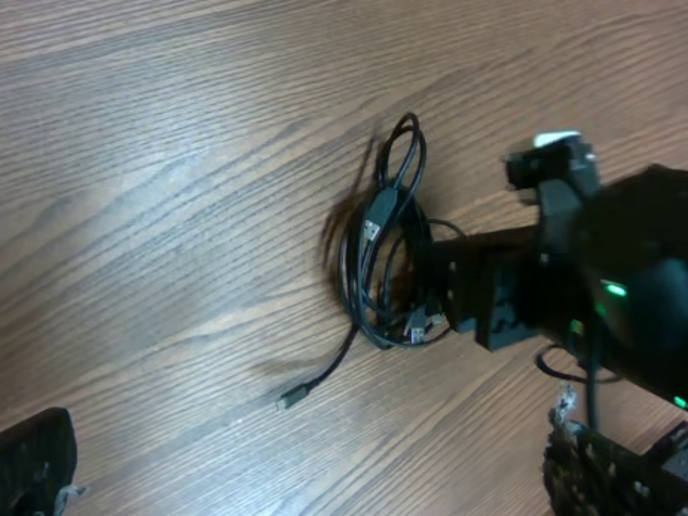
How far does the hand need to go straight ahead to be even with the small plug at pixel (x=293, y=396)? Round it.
24 cm
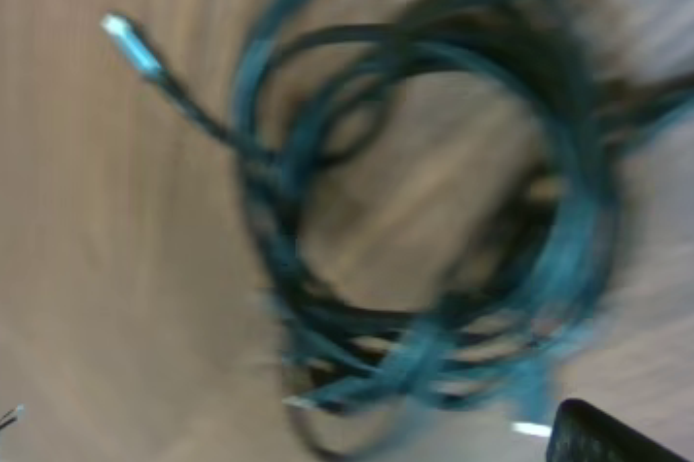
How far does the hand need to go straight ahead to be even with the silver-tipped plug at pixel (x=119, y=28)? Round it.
20 cm
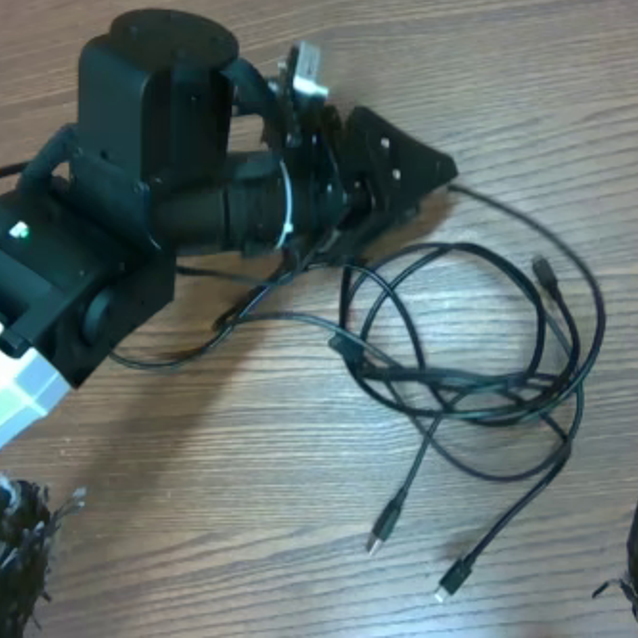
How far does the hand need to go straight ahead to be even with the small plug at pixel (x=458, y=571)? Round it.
24 cm
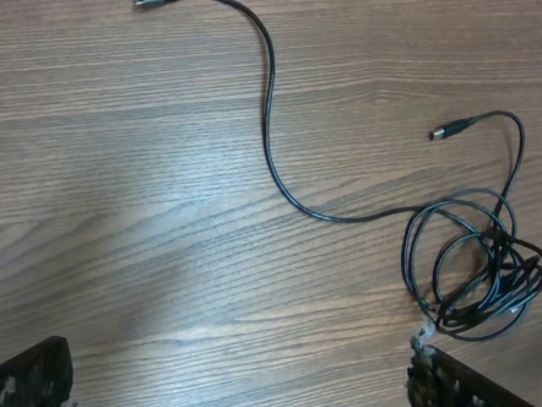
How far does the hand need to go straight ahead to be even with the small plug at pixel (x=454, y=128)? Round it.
38 cm
